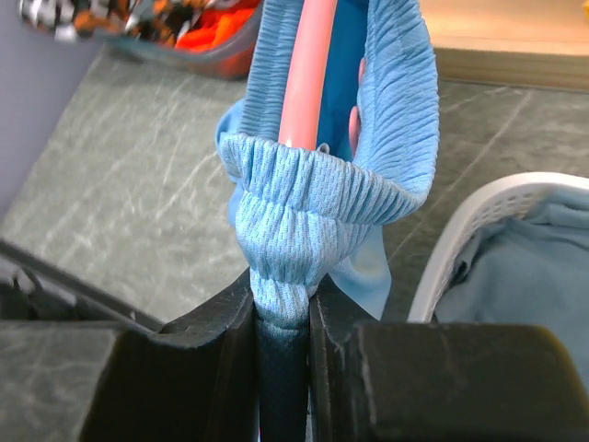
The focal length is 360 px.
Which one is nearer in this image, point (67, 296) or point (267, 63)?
point (267, 63)

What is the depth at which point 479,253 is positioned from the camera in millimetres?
316

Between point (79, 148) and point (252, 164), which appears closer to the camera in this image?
point (252, 164)

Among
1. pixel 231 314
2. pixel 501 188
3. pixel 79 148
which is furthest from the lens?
pixel 79 148

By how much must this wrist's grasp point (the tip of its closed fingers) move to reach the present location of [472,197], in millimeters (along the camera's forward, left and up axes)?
(146, -145, 36)

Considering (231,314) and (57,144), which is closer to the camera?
(231,314)

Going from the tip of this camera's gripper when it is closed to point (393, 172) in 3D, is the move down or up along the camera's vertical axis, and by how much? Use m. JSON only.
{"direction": "up", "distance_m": 0.037}

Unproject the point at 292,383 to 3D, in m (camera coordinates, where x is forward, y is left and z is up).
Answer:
(0.097, 0.003, -0.044)

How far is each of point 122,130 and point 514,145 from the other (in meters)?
0.559

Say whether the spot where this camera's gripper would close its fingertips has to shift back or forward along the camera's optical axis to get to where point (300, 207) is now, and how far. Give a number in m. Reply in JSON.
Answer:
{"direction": "back", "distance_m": 0.053}

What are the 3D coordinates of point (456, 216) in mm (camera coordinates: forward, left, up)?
(293, -126, 2)

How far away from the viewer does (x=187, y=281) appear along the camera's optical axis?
0.455 m

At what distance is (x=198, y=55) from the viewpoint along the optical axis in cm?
45.6

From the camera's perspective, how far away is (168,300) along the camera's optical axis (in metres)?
0.455

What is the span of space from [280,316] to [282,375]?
16 millimetres

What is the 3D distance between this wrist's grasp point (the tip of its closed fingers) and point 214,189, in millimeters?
360

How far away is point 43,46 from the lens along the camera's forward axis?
0.618 meters

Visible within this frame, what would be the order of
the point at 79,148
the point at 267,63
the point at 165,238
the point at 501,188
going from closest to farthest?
the point at 267,63, the point at 501,188, the point at 165,238, the point at 79,148

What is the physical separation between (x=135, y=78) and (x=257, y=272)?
0.635 metres

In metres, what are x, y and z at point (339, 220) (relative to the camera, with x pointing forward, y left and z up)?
(0.101, -0.010, 0.000)

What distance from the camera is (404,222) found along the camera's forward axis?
1.292 feet

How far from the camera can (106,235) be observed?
20.58 inches

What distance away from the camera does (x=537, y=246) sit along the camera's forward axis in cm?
30.5

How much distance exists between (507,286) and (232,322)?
300mm

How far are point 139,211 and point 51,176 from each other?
0.216 metres

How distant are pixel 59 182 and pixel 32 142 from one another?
4.64 inches

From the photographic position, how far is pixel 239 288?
0.341ft
